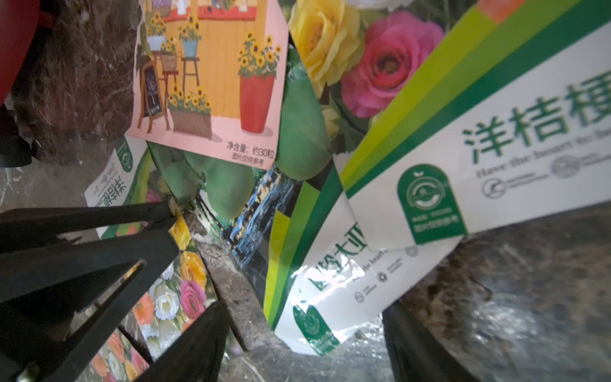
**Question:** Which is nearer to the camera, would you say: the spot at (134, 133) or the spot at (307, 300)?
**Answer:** the spot at (307, 300)

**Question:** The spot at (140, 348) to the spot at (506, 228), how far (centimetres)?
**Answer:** roughly 29.2 centimeters

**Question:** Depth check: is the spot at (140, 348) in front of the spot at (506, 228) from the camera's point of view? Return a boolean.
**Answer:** false

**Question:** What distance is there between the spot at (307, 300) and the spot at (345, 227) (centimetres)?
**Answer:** roughly 4.3 centimeters

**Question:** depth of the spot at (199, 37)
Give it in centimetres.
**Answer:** roughly 11.1 centimeters

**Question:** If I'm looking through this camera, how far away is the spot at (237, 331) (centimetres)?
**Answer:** roughly 14.2 centimeters

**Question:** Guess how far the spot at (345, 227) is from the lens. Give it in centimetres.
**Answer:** roughly 9.2 centimeters

